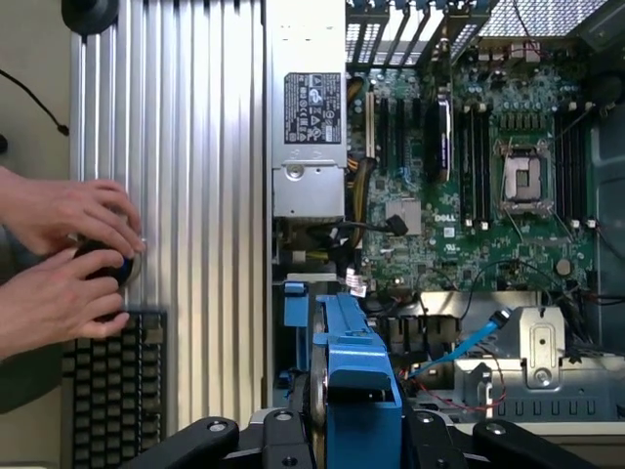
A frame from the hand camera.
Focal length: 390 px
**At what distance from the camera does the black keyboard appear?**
approx. 467 mm

